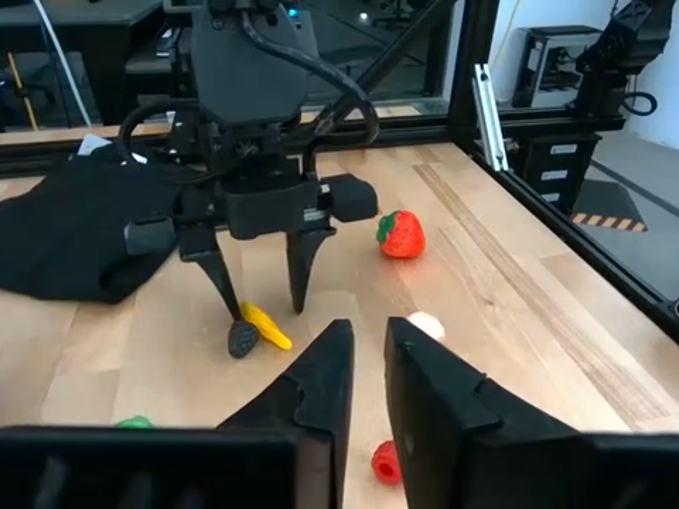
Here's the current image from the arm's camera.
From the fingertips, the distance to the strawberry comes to 32.3 centimeters.
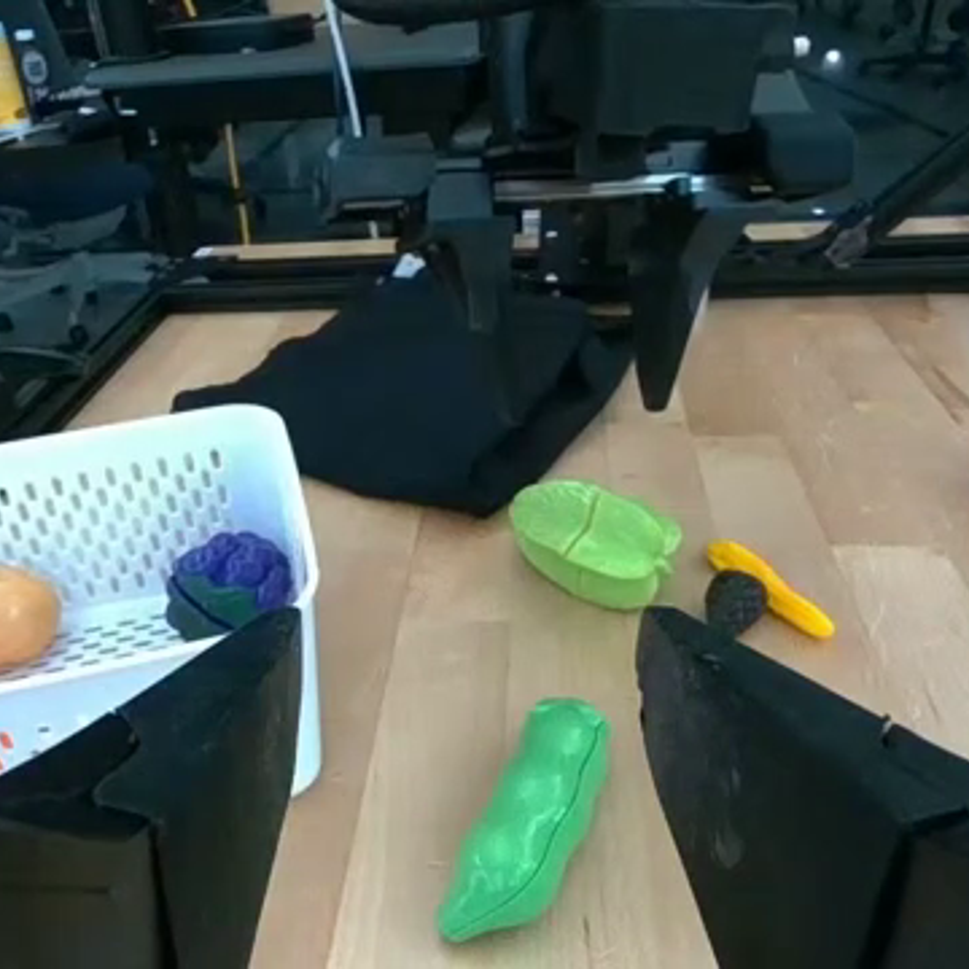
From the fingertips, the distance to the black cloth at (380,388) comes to 41.8 centimeters.
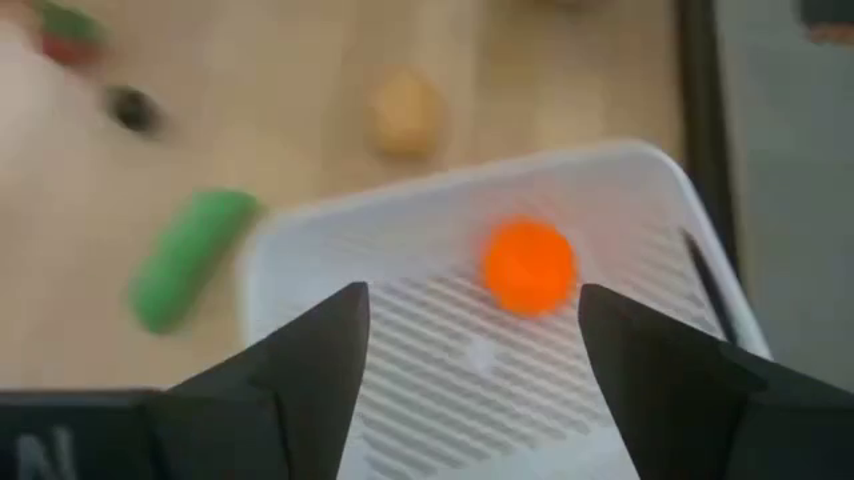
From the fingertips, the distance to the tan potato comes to 18.5 centimeters.
